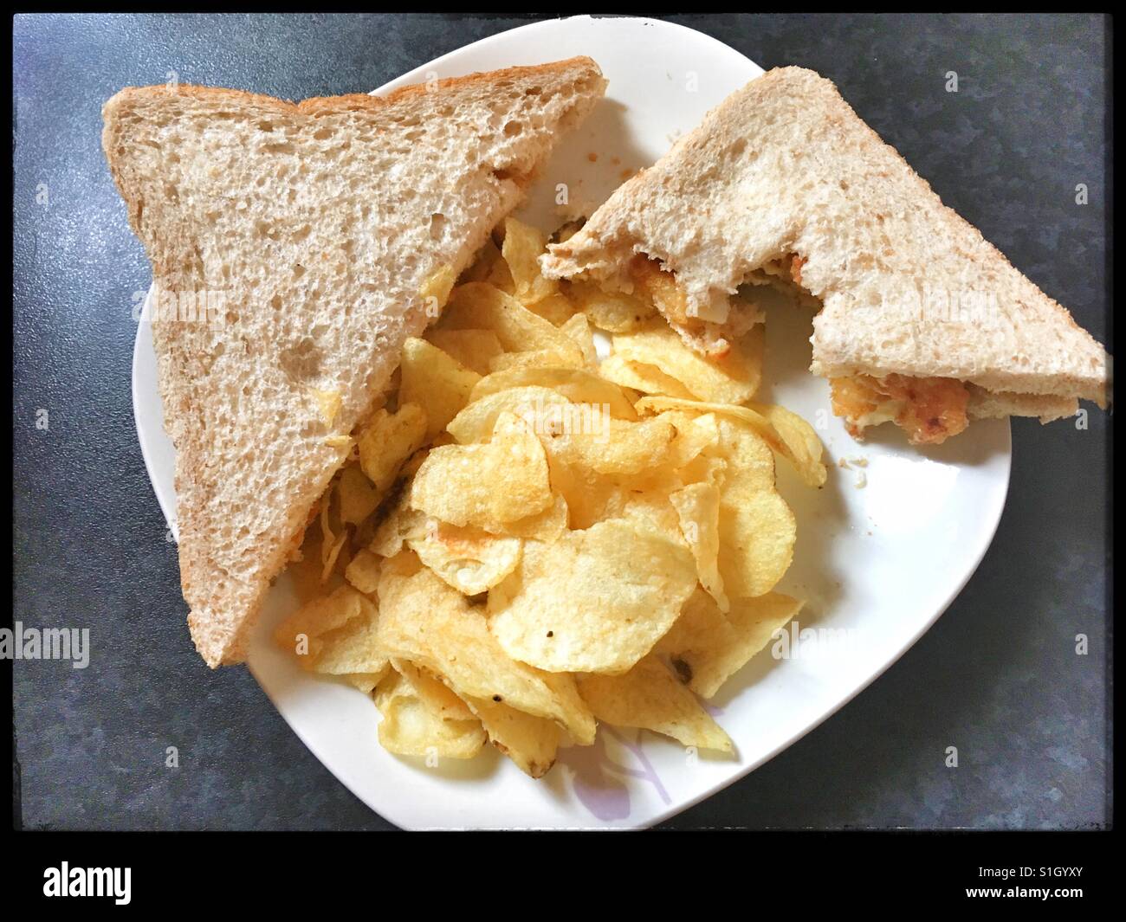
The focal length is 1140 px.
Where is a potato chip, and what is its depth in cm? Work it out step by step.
Location: (471, 651)
Edges: (381, 590), (592, 734)
Size in pixels = sqrt((592 - 381)^2 + (734 - 590)^2) = 255 px
Real size ≈ 5.9 cm
Depth = focal length * real size / size in pixels = 1140 * 5.9 / 255 = 26.4 cm
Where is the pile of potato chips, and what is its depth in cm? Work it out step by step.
Location: (551, 525)
Edges: (375, 701), (753, 328)
Size in pixels = sqrt((753 - 375)^2 + (701 - 328)^2) = 531 px
Real size ≈ 12.6 cm
Depth = focal length * real size / size in pixels = 1140 * 12.6 / 531 = 27.1 cm
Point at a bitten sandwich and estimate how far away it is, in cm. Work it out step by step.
Location: (840, 261)
Edges: (637, 176), (1106, 396)
Size in pixels = sqrt((1106 - 637)^2 + (396 - 176)^2) = 518 px
Real size ≈ 12.5 cm
Depth = focal length * real size / size in pixels = 1140 * 12.5 / 518 = 27.5 cm
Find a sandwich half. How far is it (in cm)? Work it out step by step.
Location: (305, 283)
Edges: (188, 621), (404, 89)
Size in pixels = sqrt((404 - 188)^2 + (621 - 89)^2) = 574 px
Real size ≈ 14.2 cm
Depth = focal length * real size / size in pixels = 1140 * 14.2 / 574 = 28.2 cm
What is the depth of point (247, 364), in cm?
27.9
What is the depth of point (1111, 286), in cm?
30.8
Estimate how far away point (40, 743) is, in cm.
31.0
